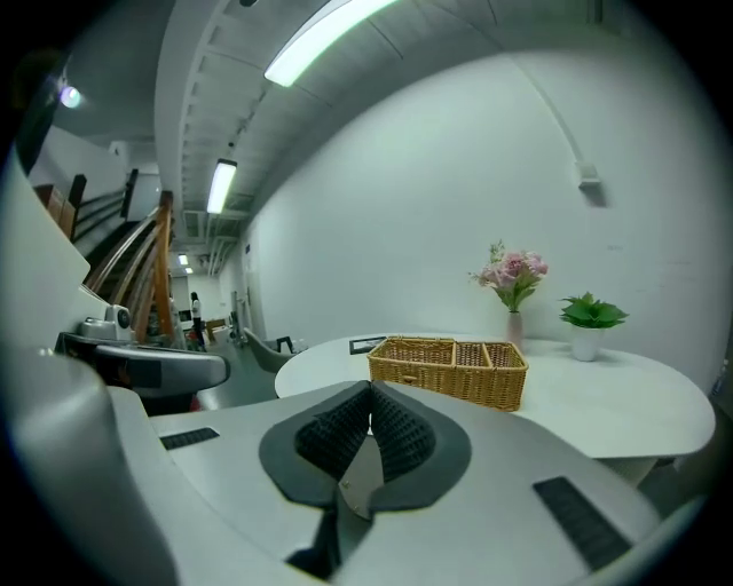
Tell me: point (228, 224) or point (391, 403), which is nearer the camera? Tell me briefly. It's point (391, 403).
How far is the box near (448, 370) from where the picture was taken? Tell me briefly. Depth: 290 mm.
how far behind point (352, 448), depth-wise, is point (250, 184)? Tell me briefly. Point (250, 184) is farther by 2048 mm.
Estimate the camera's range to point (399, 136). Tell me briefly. 782 mm or so.
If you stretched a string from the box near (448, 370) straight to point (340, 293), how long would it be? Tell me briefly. It comes to 979 mm.
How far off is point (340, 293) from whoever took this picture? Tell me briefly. Approximately 1194 mm.
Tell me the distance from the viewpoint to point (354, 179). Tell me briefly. Around 1018 mm.
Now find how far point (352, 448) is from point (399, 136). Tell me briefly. That's roughly 1226 mm.
